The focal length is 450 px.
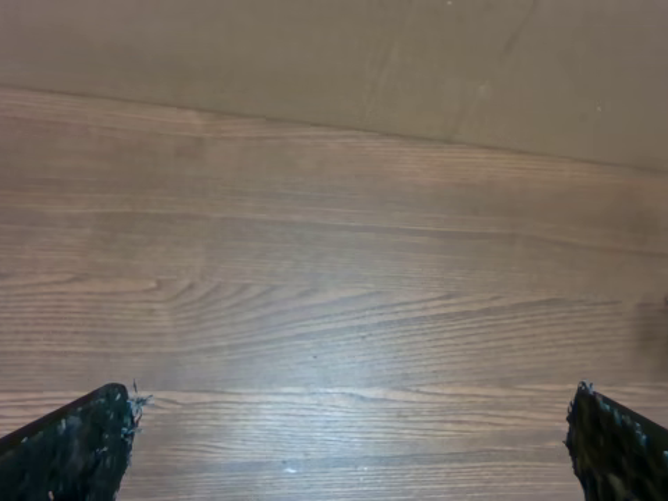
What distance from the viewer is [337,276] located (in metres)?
0.573

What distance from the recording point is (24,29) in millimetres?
524

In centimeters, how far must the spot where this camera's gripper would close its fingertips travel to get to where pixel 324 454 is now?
42.8

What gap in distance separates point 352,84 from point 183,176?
0.828 ft

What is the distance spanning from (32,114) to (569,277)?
0.758m

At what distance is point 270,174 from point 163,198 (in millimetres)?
139

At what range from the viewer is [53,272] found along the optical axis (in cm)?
50.5

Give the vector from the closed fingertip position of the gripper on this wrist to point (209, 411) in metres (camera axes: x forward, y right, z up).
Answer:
(0.381, -0.133, -0.134)

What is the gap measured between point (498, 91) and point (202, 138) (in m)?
0.412

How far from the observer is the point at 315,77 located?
59.1cm

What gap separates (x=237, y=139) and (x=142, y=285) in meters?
0.237

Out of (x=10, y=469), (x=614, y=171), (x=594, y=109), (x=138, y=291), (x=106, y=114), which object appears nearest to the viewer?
(x=10, y=469)

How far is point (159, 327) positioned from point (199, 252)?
0.099 meters

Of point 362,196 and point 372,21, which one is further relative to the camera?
point 362,196

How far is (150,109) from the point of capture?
2.037ft

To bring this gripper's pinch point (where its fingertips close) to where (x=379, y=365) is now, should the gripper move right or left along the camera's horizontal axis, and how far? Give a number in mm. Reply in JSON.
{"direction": "right", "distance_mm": 50}

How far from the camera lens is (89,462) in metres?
0.083

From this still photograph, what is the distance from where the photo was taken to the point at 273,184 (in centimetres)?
61.0

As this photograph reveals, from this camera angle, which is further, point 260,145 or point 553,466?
point 260,145

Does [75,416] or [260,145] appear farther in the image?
[260,145]

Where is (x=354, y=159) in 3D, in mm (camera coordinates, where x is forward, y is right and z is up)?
(658, 30, 132)

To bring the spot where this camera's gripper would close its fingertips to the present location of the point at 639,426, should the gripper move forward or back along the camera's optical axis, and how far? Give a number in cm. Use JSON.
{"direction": "back", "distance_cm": 2.3}

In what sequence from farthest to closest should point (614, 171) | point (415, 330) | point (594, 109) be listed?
point (614, 171)
point (594, 109)
point (415, 330)

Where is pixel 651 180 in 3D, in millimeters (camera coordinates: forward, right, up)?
(780, 573, 127)

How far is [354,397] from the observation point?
512 millimetres

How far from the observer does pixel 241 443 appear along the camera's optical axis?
1.540ft

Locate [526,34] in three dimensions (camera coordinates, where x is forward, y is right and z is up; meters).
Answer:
(0.536, 0.235, 0.264)
